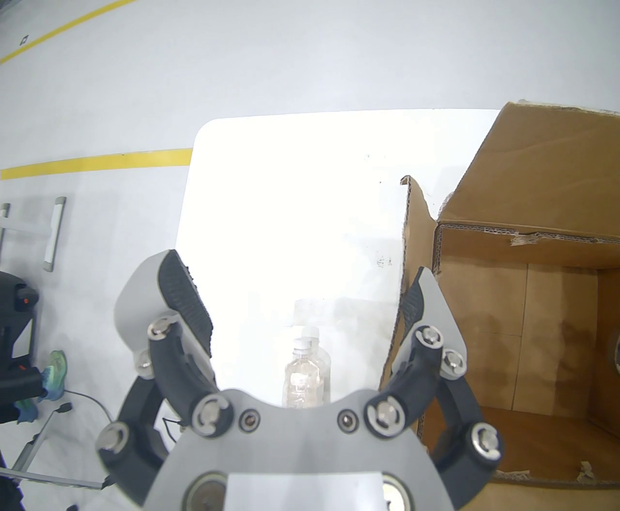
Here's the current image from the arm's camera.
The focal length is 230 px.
(1) What depth would a depth sensor at the camera report for pixel column 190, row 10, in meters? A rough figure will do.
Solution: 1.4
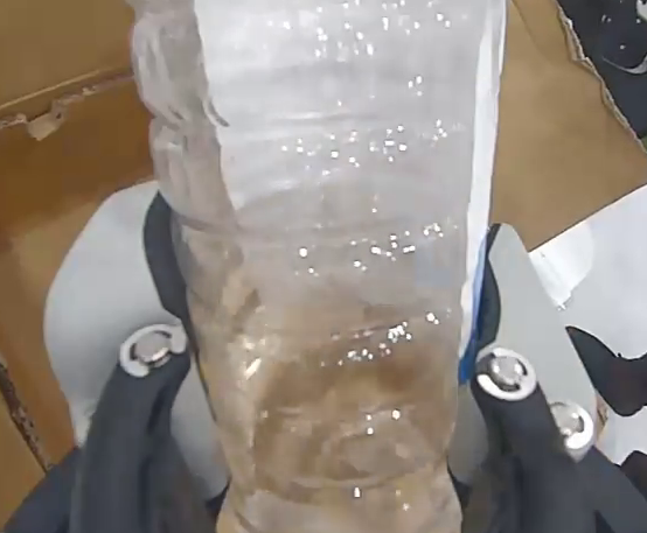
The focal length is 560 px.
(2) What depth would a depth sensor at the camera report for pixel column 9, row 51, in meters? A rough figure will do.
Solution: 0.3
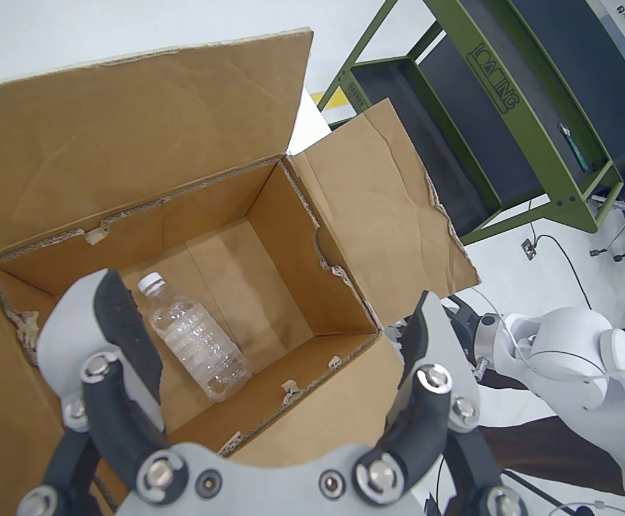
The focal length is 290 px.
(3) What depth would a depth sensor at the camera report for pixel column 205, row 209, in meters? A rough figure will do.
Solution: 0.3
